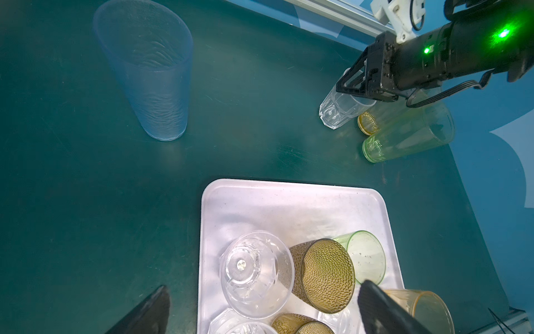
Would moving the gripper 300mm in its pointing direction leave it still before the tray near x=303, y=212? Answer: No.
From the wrist camera view, is the tray on the gripper's left side? Answer: No.
